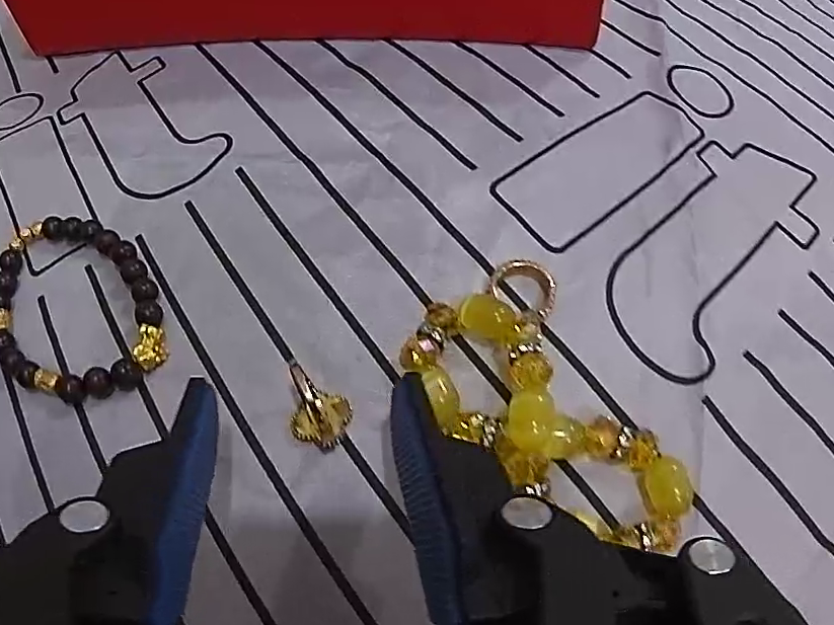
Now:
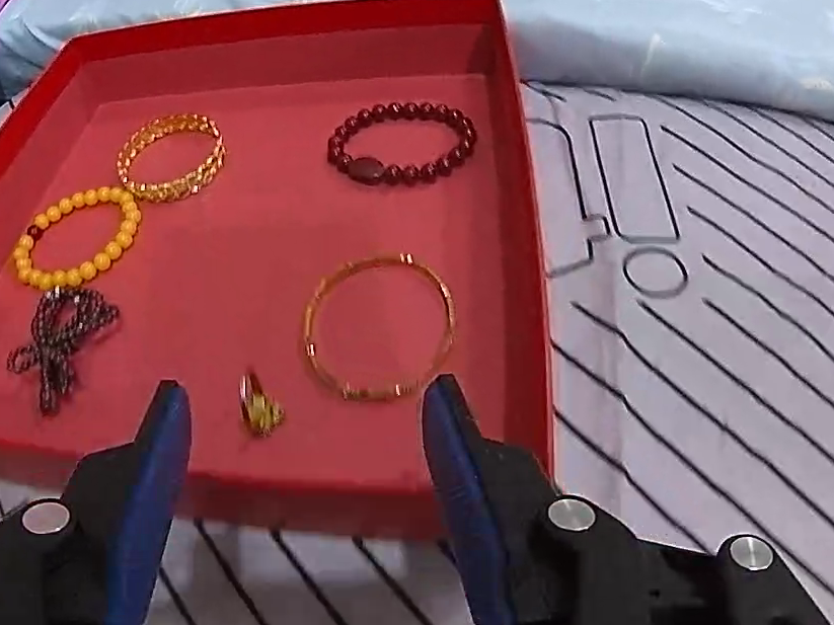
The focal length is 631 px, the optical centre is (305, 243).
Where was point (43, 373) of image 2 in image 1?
out of view
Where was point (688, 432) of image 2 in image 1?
[708, 14]
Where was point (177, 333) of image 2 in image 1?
out of view
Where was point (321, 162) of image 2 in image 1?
out of view
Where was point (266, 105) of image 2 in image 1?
out of view
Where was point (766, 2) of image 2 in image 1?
out of view
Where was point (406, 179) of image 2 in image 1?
out of view
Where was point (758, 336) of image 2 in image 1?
out of view
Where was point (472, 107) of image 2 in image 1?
out of view
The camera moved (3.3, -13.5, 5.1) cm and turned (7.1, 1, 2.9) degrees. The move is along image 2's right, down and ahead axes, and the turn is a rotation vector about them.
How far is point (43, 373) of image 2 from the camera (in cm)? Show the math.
In image 1: out of view, so can't triangulate
Estimated depth ≈ 23.0 cm
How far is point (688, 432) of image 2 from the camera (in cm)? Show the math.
In image 1: (708, 14)
Lens distortion: too large to triangulate
Estimated depth ≈ 16.7 cm
